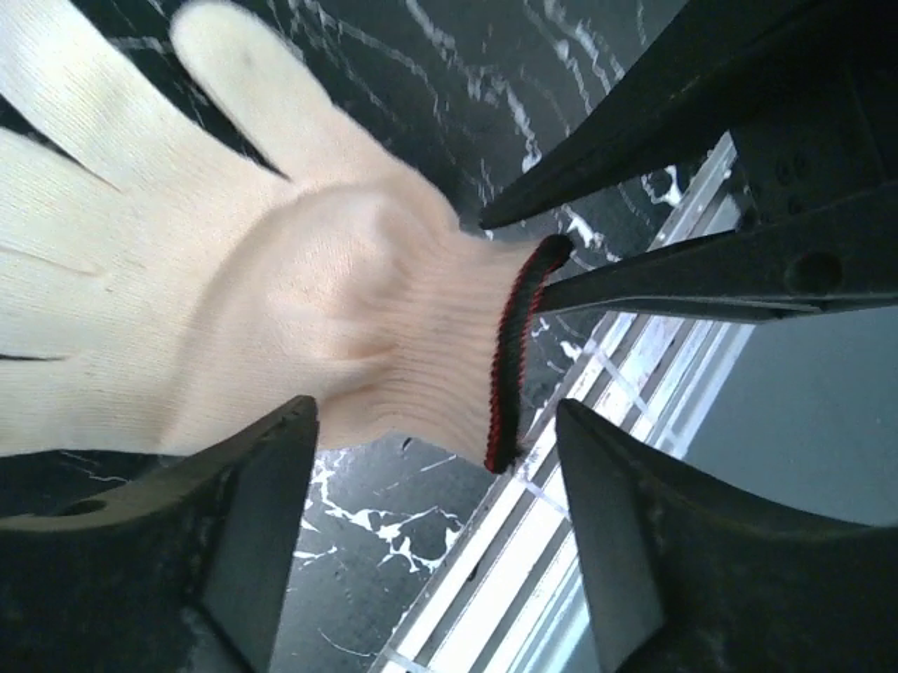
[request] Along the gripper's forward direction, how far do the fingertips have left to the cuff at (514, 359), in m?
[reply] I'd say 0.007 meters.
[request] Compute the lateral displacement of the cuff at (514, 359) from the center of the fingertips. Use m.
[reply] From here, 0.020 meters right.
